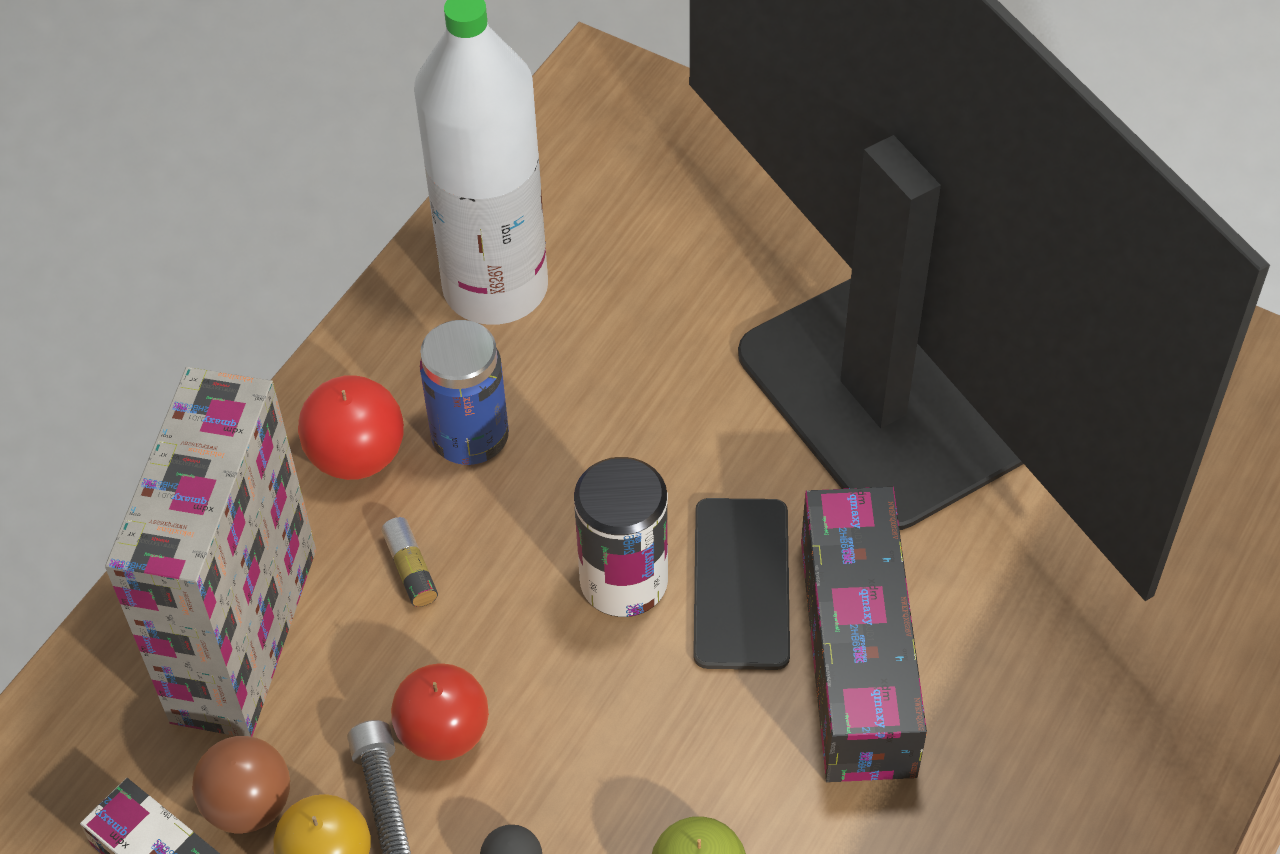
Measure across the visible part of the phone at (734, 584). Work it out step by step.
True size ≈ 6.9 cm
Opposite edges: (695, 584), (788, 584)
Apparent size = 788 - 695 = 93 px
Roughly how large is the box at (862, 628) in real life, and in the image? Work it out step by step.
True size ≈ 21.2 cm
Opposite edges: (848, 489), (878, 779)
Apparent size = sqrt((878 - 848)^2 + (779 - 489)^2) = 292 px
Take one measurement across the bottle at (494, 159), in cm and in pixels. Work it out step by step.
True size ≈ 8.5 cm
Opposite edges: (425, 166), (538, 156)
Apparent size = sqrt((538 - 425)^2 + (166 - 156)^2) = 113 px
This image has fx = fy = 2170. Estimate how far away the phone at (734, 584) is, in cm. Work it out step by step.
Distance = focal length * true size / apparent size = 2170 * 6.9 / 93 = 161.0 cm
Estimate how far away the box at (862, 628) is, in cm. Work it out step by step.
Distance = focal length * true size / apparent size = 2170 * 21.2 / 292 = 157.5 cm
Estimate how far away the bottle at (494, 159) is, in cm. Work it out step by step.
Distance = focal length * true size / apparent size = 2170 * 8.5 / 113 = 163.2 cm
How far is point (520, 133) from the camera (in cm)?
160.8
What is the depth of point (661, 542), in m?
1.551
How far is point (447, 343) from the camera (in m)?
1.614
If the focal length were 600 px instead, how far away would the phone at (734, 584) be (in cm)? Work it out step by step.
Distance = focal length * true size / apparent size = 600 * 6.9 / 93 = 44.5 cm
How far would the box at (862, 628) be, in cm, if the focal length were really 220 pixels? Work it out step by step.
Distance = focal length * true size / apparent size = 220 * 21.2 / 292 = 16.0 cm
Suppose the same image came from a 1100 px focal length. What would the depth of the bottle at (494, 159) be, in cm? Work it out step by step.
Distance = focal length * true size / apparent size = 1100 * 8.5 / 113 = 82.7 cm
